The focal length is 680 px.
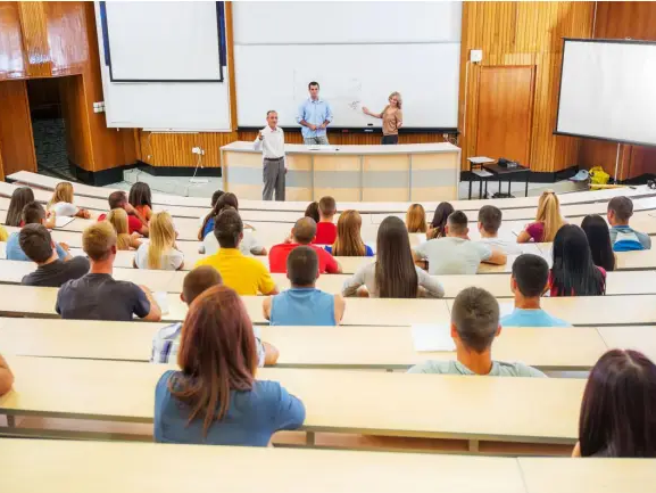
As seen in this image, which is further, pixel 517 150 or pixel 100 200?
pixel 517 150

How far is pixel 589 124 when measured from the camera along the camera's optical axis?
31.9ft

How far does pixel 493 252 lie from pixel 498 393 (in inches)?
98.2

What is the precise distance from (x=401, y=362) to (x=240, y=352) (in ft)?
3.03

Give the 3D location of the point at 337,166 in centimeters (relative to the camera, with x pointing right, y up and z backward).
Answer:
(12, 105, -902)

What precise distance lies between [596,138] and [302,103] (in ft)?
13.6

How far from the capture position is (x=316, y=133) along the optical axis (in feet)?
32.7

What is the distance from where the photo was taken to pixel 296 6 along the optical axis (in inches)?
399

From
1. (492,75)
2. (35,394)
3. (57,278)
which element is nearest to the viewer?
(35,394)

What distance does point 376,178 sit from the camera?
29.7 ft

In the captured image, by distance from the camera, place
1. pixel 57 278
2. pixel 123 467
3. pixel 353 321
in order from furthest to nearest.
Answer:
pixel 57 278 > pixel 353 321 > pixel 123 467

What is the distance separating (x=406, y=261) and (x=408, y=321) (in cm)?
58

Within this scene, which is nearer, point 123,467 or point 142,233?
point 123,467

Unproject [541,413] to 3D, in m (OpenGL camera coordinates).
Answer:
(0.70, -0.54, -2.25)

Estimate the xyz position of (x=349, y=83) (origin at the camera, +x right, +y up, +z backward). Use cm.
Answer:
(33, 245, -1035)

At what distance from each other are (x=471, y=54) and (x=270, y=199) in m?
3.82

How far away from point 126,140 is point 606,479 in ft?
35.5

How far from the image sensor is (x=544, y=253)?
483 cm

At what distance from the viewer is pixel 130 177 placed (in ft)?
37.8

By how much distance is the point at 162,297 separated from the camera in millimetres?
3697

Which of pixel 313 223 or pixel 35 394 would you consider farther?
pixel 313 223

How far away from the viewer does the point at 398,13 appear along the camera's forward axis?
10.0m

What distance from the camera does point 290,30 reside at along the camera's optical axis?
33.6 feet
